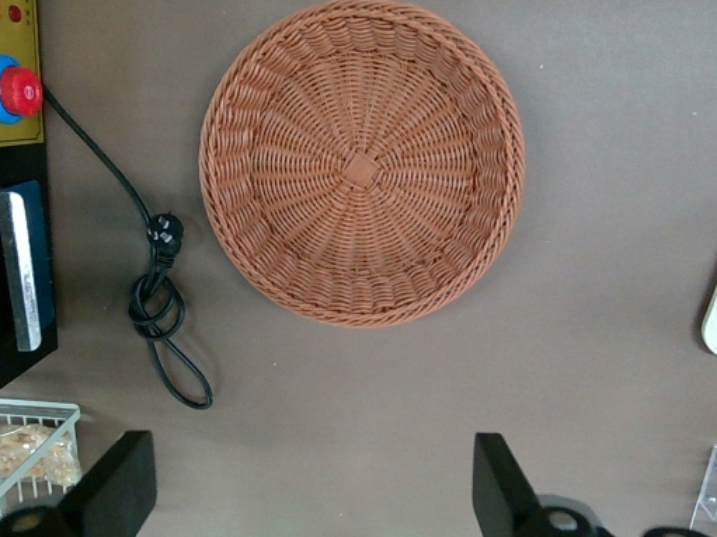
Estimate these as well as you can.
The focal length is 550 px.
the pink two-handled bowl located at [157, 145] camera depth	no pink two-handled bowl in view
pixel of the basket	[362, 160]
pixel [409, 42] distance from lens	473 millimeters
